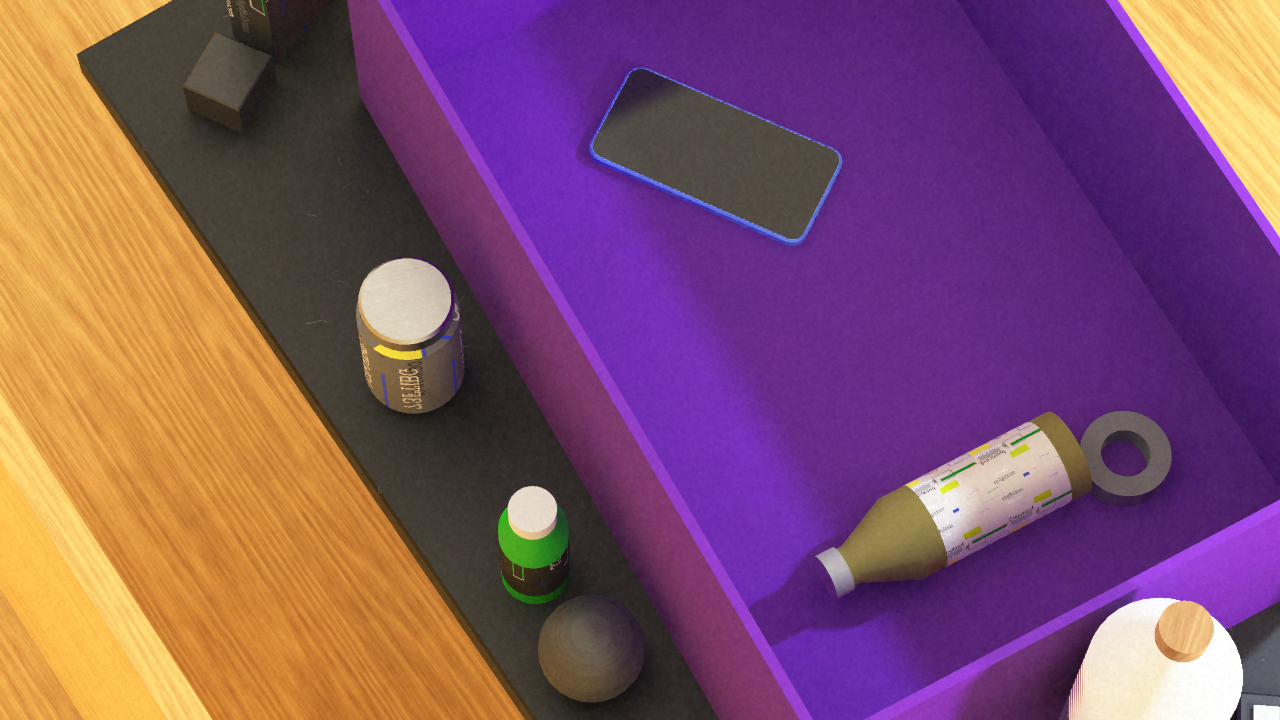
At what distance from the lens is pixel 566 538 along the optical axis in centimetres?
209.9

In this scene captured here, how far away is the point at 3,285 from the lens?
295.6 cm

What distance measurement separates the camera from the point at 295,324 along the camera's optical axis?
2240 millimetres

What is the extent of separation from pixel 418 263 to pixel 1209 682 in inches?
22.60

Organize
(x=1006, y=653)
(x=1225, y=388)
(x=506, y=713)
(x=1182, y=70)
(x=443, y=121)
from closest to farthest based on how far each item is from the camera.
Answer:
(x=1006, y=653), (x=443, y=121), (x=1225, y=388), (x=506, y=713), (x=1182, y=70)

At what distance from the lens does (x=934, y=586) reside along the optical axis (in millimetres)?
2170

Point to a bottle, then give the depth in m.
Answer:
(961, 507), 2.130 m

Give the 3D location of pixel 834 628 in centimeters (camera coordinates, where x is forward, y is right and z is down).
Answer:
(215.8, 12.3, 17.0)

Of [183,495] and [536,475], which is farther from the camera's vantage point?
[183,495]

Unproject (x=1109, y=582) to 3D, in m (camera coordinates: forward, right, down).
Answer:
(2.172, 0.299, 0.142)

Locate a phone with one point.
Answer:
(716, 156)

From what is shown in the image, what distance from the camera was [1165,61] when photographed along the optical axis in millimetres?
3056

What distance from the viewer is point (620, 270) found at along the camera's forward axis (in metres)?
2.255

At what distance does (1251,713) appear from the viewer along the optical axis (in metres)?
2.127

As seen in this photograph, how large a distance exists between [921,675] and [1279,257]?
0.351 m

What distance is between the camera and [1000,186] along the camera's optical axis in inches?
89.85

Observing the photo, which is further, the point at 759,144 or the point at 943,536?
the point at 759,144

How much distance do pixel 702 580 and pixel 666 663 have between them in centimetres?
18.2

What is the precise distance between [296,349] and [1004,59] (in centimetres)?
51.6
